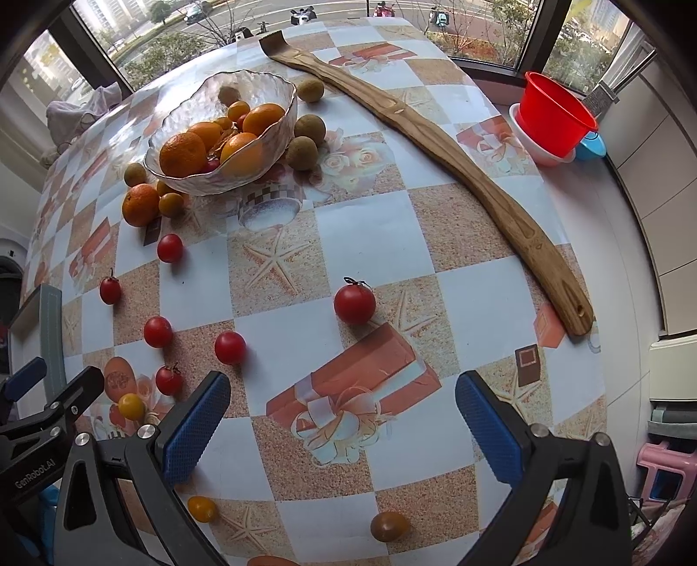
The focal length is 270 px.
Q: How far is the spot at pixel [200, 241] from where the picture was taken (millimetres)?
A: 180
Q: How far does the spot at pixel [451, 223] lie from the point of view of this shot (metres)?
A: 0.166
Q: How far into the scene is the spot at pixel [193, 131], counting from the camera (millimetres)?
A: 163
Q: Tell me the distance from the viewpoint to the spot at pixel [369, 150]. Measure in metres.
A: 0.184
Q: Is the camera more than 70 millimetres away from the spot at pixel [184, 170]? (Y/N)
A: Y
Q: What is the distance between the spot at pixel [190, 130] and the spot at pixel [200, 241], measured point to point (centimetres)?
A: 9.9
